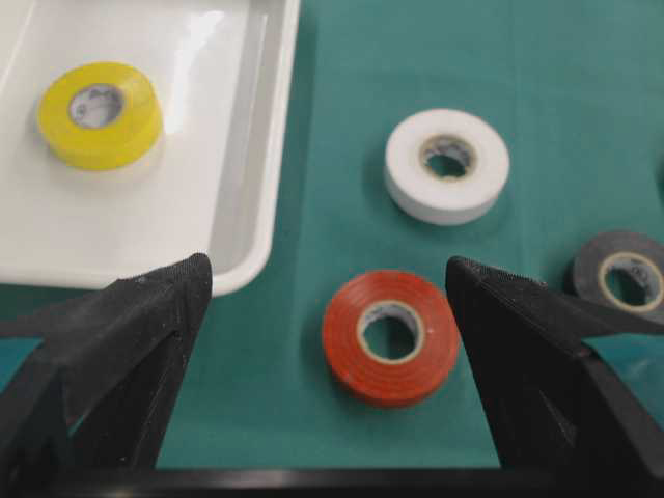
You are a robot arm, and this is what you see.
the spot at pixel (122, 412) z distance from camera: 130 millimetres
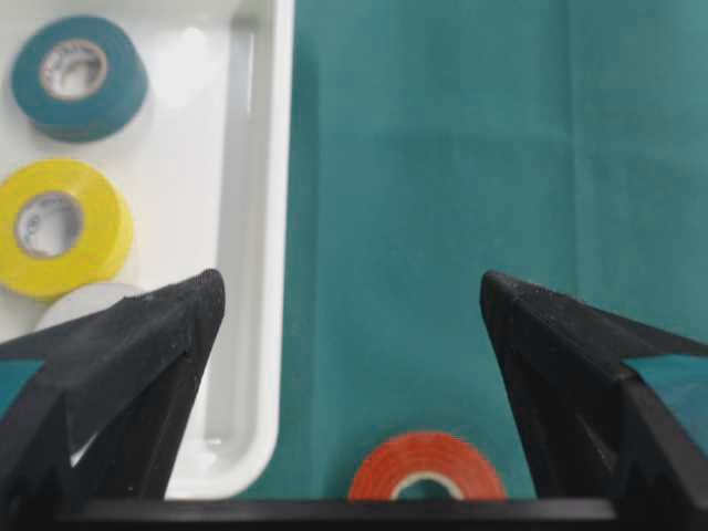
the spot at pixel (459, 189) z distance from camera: 386 millimetres
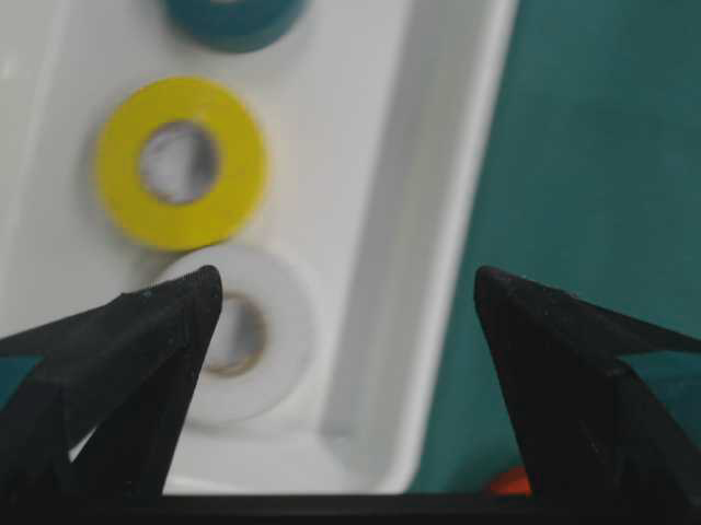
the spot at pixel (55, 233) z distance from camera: 323 millimetres
